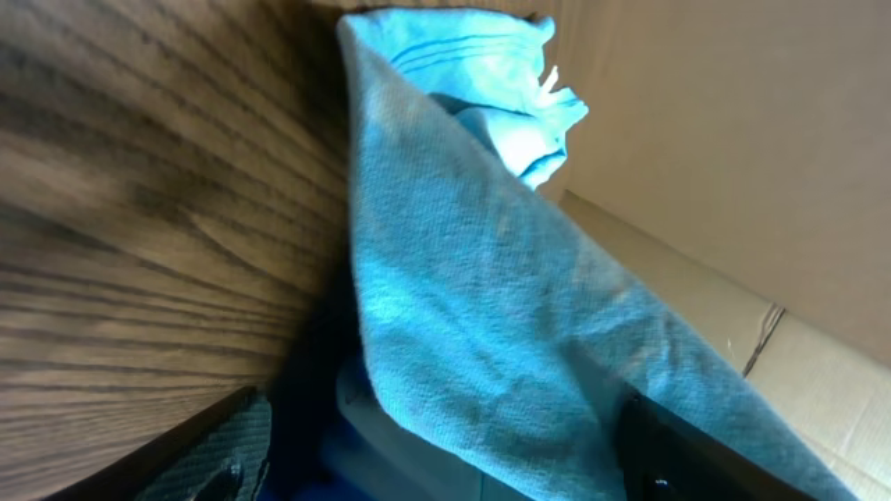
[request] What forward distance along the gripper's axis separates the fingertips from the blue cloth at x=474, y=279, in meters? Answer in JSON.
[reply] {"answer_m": 0.009}
